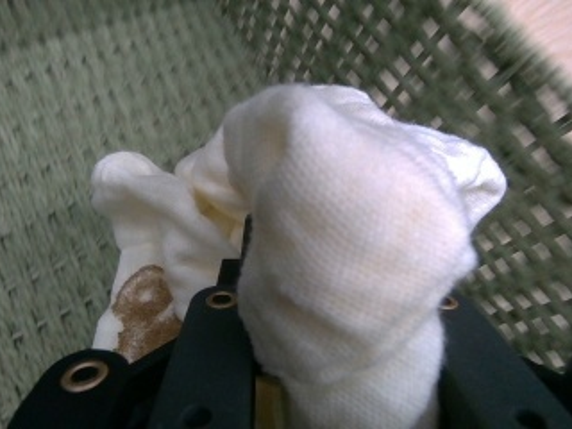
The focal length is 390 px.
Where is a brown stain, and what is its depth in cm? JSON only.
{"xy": [143, 310], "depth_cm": 15.3}
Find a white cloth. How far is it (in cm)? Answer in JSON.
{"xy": [367, 192], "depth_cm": 4.9}
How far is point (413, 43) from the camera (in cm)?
14.5
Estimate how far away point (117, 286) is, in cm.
16.2
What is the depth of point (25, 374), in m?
0.17
